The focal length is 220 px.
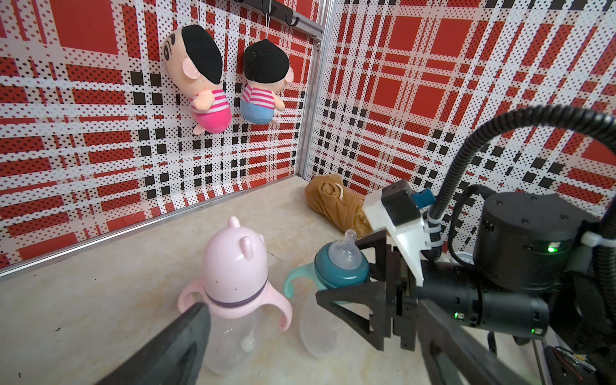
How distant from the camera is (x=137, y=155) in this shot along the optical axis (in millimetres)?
453

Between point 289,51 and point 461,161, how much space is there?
2.096 ft

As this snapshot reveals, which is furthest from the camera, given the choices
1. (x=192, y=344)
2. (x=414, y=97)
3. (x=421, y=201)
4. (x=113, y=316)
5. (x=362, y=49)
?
(x=362, y=49)

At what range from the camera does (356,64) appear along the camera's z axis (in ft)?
2.237

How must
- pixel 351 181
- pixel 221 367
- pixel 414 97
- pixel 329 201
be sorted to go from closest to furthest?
pixel 221 367 < pixel 329 201 < pixel 414 97 < pixel 351 181

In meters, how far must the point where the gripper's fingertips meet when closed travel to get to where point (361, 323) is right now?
0.166

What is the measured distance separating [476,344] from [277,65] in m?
0.555

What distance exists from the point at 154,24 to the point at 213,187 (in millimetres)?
372

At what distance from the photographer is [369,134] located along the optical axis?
2.340ft

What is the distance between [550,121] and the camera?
0.110 metres

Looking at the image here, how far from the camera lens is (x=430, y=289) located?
0.687ft

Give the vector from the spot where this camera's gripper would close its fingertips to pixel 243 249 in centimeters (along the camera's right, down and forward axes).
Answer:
(-6.5, 0.2, 11.1)

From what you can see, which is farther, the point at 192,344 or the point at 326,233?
the point at 326,233

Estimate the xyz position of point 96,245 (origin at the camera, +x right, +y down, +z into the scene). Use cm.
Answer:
(-40.6, 9.8, 40.8)

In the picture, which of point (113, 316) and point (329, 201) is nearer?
point (113, 316)

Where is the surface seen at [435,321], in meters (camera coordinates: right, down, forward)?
(0.046, 0.045, 0.080)

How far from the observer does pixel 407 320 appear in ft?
0.667

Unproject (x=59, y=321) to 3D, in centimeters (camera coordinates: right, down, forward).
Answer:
(-33.6, 16.4, 28.9)

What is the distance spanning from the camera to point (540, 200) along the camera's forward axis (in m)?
0.182

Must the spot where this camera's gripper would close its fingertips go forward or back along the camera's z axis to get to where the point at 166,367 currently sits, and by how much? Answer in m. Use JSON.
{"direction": "back", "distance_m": 0.025}

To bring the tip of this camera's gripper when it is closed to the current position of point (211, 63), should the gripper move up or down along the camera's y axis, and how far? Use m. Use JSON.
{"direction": "up", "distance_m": 0.267}

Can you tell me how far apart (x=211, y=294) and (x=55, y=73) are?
0.398m

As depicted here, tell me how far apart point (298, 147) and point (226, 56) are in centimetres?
40.7

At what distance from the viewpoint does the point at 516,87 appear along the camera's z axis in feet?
1.581

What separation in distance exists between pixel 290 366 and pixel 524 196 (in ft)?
1.054

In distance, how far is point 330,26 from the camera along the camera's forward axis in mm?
687
